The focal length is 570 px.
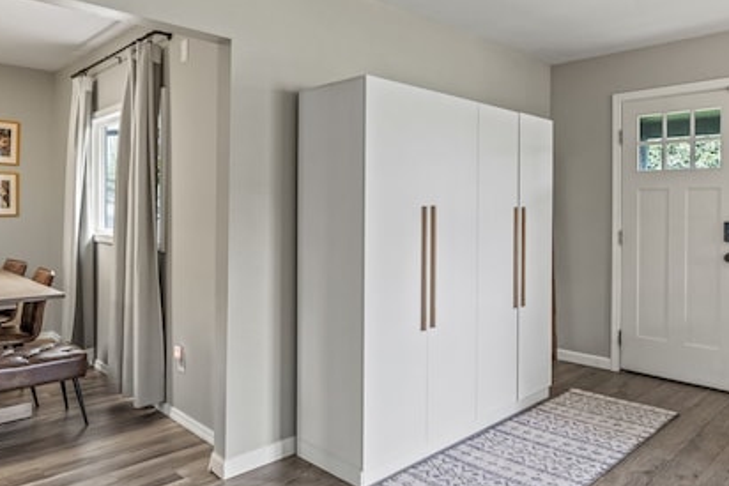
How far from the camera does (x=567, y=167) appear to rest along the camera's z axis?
4.63 metres

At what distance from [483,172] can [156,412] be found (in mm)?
2575

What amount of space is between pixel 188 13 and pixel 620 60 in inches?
128

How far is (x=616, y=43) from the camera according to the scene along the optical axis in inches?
160

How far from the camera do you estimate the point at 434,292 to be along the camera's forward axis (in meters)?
2.97

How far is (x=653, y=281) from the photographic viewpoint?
4116 mm

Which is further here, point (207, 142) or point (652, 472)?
point (207, 142)

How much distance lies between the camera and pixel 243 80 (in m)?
2.85

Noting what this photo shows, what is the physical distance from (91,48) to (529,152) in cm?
376

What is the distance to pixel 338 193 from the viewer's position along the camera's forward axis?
2.77 metres

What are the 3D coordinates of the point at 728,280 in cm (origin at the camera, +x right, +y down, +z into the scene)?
(253, 26, 373)

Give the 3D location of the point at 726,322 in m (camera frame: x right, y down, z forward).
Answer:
(2.53, 0.56, 3.75)

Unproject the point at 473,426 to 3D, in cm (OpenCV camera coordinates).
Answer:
(63, 105, 324)

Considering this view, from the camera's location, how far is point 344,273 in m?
2.75

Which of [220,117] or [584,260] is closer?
[220,117]

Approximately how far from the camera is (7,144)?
580 cm

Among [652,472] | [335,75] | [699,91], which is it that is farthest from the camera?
[699,91]

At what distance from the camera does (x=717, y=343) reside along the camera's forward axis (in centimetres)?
380

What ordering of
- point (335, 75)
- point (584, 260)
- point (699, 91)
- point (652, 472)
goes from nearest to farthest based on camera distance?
point (652, 472) → point (335, 75) → point (699, 91) → point (584, 260)

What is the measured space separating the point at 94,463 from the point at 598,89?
4226mm

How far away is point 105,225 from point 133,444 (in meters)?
2.32

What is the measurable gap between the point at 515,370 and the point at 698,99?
233cm
